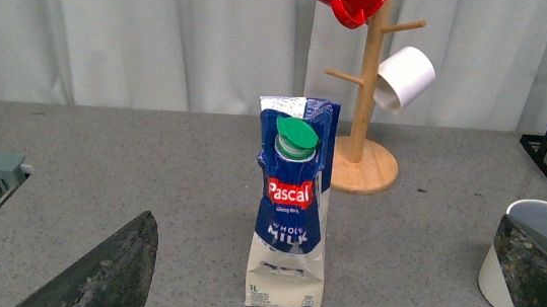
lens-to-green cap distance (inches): 11.6
